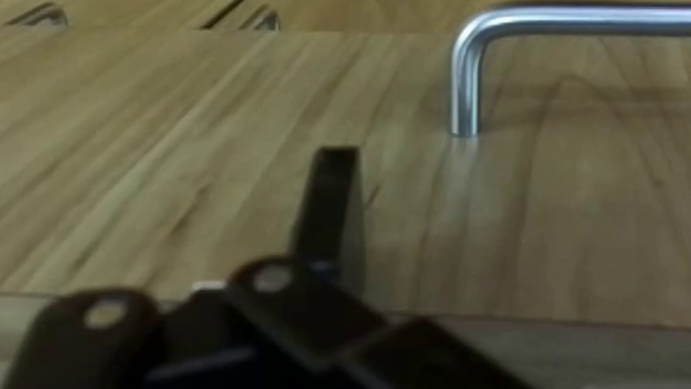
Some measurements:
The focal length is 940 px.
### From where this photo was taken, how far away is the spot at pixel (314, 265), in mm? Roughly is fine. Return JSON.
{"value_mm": 122}

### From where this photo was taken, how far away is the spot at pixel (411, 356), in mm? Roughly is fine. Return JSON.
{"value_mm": 94}

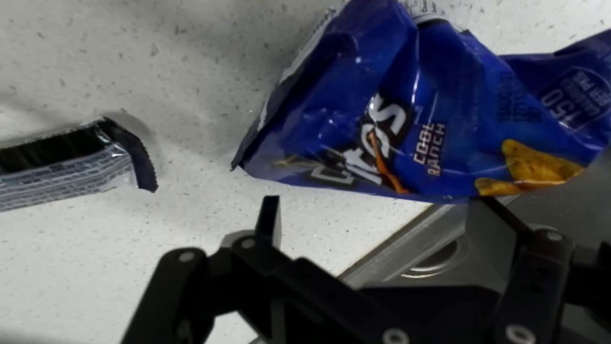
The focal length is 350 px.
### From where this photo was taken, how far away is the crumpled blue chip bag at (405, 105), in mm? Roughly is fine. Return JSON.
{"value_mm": 135}

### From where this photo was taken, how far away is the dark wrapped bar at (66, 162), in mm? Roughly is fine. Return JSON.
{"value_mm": 173}

